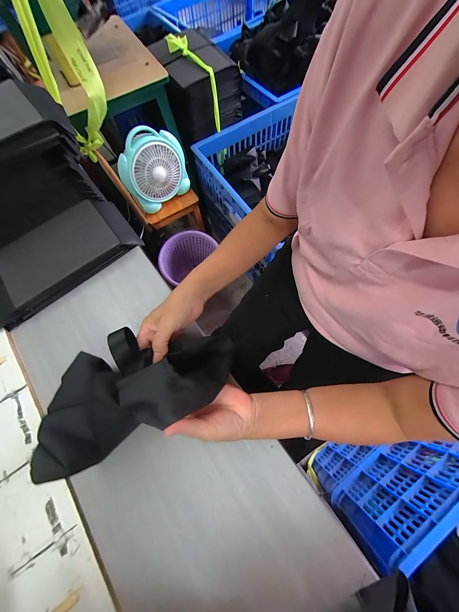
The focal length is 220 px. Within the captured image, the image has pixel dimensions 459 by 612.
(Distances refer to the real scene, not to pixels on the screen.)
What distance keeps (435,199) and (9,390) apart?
0.616 m

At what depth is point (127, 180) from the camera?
2.498 ft

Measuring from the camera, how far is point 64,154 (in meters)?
0.404

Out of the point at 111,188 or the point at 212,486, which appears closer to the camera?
the point at 212,486

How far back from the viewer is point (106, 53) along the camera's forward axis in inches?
28.05

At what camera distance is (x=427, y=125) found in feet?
0.451

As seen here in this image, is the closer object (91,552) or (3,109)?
(91,552)

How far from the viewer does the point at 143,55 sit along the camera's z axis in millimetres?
694

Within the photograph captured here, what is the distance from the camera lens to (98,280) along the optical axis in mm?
449

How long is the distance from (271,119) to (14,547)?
56.47 inches

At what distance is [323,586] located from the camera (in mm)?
272

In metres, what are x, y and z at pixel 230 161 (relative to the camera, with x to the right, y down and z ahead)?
(0.005, -0.669, 1.026)

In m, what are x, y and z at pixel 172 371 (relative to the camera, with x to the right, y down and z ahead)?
(-0.068, 0.077, 0.263)

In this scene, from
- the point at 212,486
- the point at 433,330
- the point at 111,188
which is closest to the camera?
the point at 433,330

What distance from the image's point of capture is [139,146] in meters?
0.705

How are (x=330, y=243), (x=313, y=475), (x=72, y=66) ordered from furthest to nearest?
(x=313, y=475)
(x=72, y=66)
(x=330, y=243)

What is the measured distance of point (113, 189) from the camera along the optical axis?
0.937 meters

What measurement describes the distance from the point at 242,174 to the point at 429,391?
3.217 feet

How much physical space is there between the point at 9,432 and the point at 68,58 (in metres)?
0.895

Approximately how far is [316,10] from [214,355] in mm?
1505

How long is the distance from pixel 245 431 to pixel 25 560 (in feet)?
1.125

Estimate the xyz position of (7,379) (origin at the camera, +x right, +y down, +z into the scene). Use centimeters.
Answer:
(-38.5, 12.8, 38.5)

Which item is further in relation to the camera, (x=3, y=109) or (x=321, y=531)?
(x=3, y=109)
